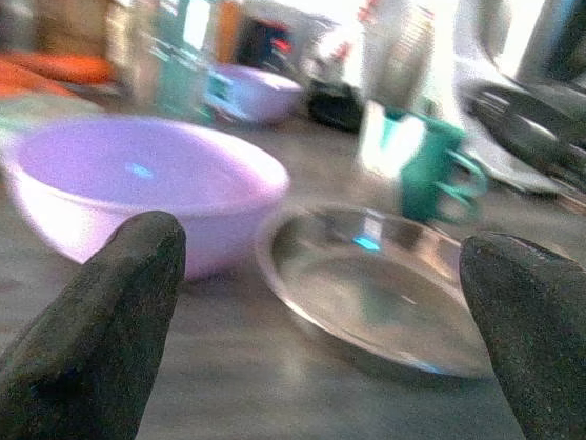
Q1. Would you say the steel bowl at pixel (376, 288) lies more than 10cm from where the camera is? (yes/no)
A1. yes

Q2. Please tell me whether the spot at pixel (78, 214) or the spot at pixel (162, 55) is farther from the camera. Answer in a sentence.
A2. As for the spot at pixel (78, 214) and the spot at pixel (162, 55), the farther away is the spot at pixel (162, 55).

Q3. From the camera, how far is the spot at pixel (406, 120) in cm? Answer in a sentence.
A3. The range from the camera to the spot at pixel (406, 120) is 31.8cm.

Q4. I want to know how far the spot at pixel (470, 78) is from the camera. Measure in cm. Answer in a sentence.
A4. From the viewpoint of this photo, the spot at pixel (470, 78) is 57.0cm away.

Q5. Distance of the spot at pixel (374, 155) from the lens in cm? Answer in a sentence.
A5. The spot at pixel (374, 155) appears at a camera distance of 34.2cm.

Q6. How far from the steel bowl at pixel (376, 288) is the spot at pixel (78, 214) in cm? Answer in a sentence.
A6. Between the spot at pixel (78, 214) and the steel bowl at pixel (376, 288), the distance is 17.5cm.

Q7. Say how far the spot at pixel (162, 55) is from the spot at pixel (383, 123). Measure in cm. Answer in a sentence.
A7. The spot at pixel (383, 123) lies at a distance from the spot at pixel (162, 55) of about 19.8cm.

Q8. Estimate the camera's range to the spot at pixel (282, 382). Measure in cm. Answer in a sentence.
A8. Measured from the camera, the spot at pixel (282, 382) is 19.1cm away.

